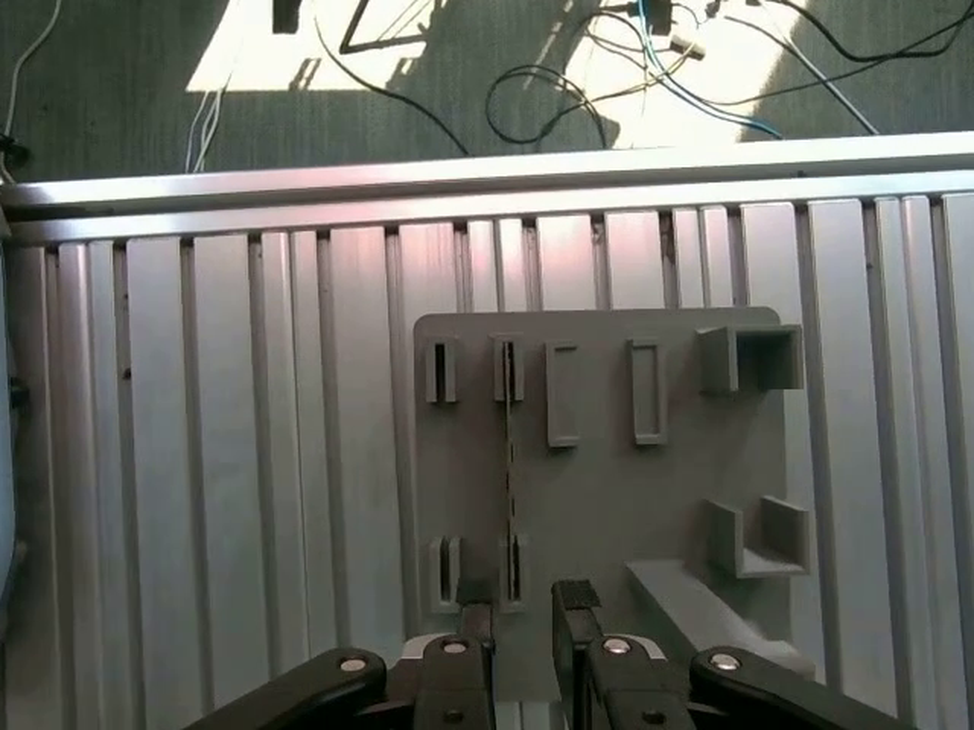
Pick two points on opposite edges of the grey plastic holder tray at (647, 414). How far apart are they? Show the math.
Actual size ~ 19.8 cm
Edges: (415, 509), (780, 501)
Apparent size = sqrt((780 - 415)**2 + (509 - 501)**2) = 365 px
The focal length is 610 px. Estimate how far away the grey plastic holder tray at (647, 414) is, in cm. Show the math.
Depth = focal length * actual size / apparent size = 610 * 19.8 / 365 = 33.1 cm
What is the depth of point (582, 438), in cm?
33.6
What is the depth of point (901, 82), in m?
1.21
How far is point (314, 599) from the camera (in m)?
0.34
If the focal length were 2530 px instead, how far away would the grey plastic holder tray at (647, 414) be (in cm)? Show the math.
Depth = focal length * actual size / apparent size = 2530 * 19.8 / 365 = 137.2 cm
